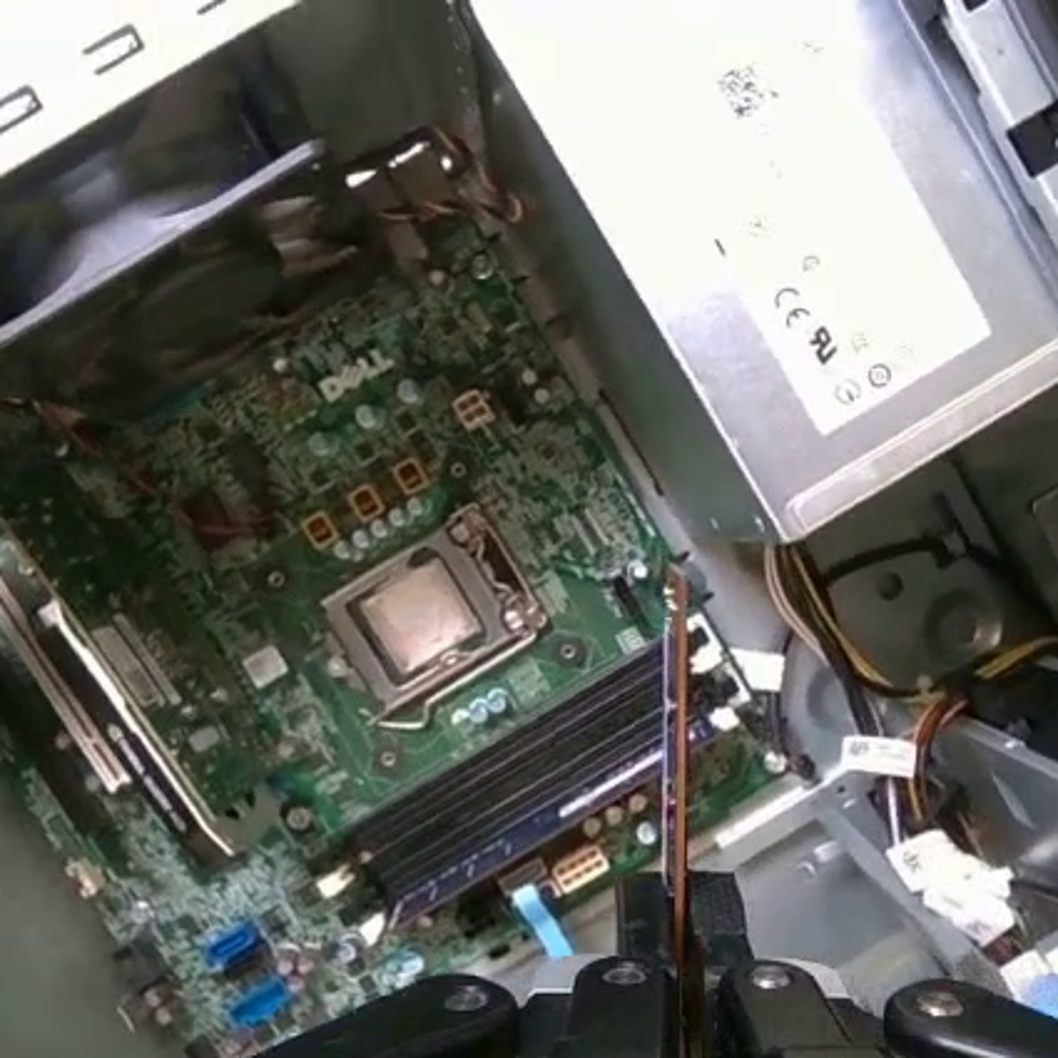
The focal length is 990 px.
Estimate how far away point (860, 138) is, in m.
0.204
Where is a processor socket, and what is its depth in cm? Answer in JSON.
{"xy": [441, 611], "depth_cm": 34.5}
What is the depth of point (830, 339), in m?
0.207
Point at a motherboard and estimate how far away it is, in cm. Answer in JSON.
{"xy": [299, 641], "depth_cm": 34.9}
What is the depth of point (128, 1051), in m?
0.335
